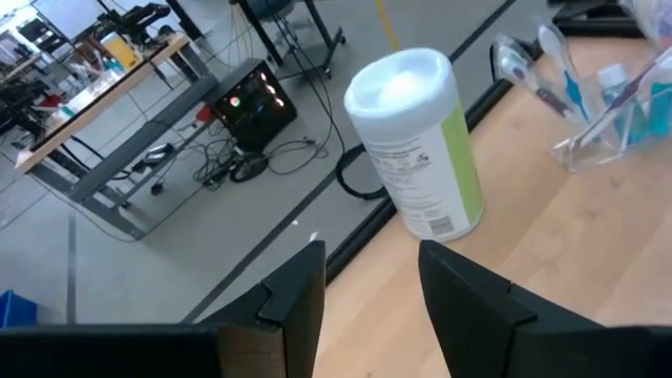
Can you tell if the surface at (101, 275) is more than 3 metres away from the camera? nope
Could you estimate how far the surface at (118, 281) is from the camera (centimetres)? 221.5 centimetres
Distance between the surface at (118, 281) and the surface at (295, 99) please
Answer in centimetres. 180.5 centimetres
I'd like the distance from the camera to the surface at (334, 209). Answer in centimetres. 174.7 centimetres
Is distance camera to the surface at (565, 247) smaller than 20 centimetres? nope
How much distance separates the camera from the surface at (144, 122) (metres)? 2.280 metres
